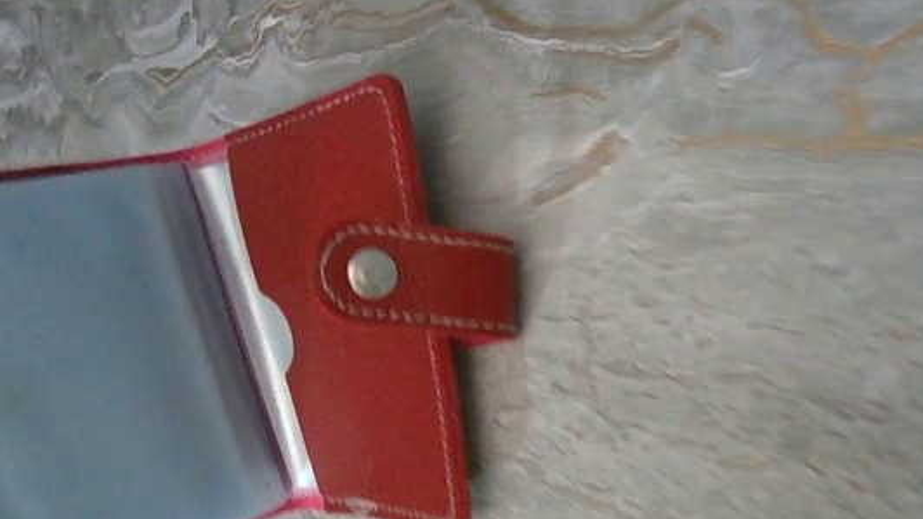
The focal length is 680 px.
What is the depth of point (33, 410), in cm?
14.2
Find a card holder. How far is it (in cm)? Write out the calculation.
Pixel: (236, 311)
Opposite edges: (196, 148), (273, 515)
Size in pixels = sqrt((273 - 196)^2 + (515 - 148)^2) = 375 px
Physical size ≈ 9.6 cm
Depth = focal length * physical size / size in pixels = 680 * 9.6 / 375 = 17.4 cm
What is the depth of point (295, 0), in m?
0.18
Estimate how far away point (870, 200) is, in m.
0.11
